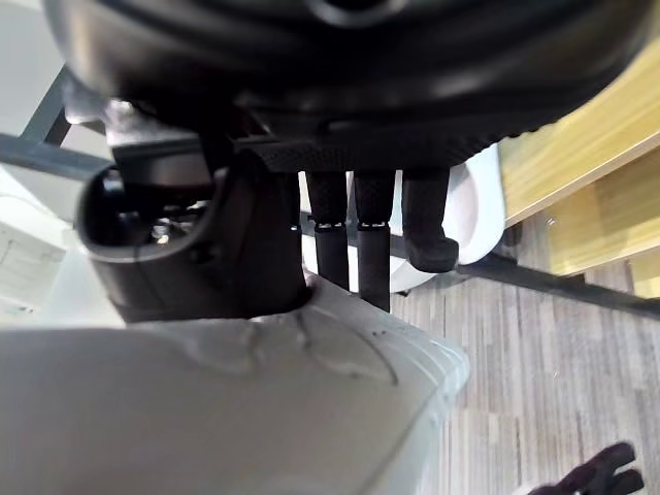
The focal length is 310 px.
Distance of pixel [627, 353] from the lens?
56.6 centimeters.
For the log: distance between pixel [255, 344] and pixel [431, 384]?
5.2 centimeters.
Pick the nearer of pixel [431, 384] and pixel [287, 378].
Pixel [287, 378].
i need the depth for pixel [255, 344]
6.4 centimeters.
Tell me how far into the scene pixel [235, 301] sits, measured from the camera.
6.2 centimeters.
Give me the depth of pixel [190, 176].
5.5 centimeters.
